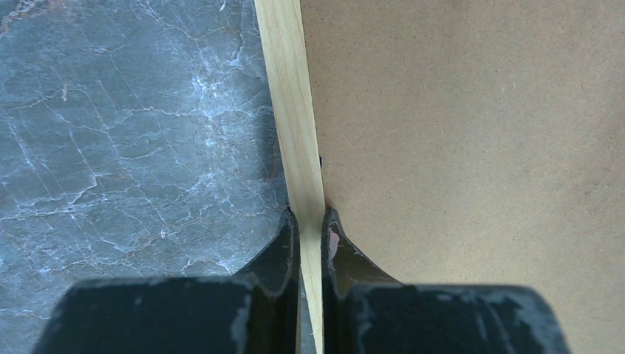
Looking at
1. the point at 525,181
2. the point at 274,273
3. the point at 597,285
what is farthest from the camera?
the point at 597,285

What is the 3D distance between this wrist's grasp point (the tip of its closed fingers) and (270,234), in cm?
2.7

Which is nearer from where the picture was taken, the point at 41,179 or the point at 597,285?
the point at 41,179

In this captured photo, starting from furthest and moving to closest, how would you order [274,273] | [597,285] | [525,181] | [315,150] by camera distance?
[597,285]
[525,181]
[315,150]
[274,273]

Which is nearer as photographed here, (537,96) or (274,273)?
(274,273)

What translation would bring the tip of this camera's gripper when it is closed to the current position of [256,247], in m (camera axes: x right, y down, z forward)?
(-0.029, 0.017, 0.014)

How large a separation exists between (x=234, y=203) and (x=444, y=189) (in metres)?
0.101

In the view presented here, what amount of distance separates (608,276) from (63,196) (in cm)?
29.8

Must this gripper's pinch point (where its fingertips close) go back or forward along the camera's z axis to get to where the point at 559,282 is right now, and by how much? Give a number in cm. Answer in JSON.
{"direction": "forward", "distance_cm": 3.9}

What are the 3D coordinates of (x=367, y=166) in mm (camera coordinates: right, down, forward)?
(22, -5, 144)

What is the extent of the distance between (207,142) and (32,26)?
7.2cm

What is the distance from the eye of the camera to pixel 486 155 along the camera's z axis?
5.79 inches

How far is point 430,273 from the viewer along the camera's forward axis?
175 mm

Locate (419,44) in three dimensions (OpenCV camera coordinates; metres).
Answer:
(0.040, -0.052, 0.124)

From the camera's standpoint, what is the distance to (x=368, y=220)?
15.6 cm

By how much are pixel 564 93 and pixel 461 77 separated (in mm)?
50

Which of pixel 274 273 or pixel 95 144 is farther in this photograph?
pixel 95 144

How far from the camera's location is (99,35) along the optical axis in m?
0.118

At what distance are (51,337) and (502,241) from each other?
0.188m

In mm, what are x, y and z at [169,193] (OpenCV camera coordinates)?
(-69, 7, 146)

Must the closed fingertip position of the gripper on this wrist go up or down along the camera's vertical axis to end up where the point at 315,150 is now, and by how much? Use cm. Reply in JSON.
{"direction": "up", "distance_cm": 2.9}

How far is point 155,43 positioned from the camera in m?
0.121

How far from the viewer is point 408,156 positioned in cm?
14.4

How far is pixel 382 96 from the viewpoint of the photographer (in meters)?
0.131

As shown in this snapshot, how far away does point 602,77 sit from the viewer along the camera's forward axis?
13.7 centimetres

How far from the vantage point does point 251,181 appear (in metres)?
0.148

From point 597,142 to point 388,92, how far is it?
0.108 metres
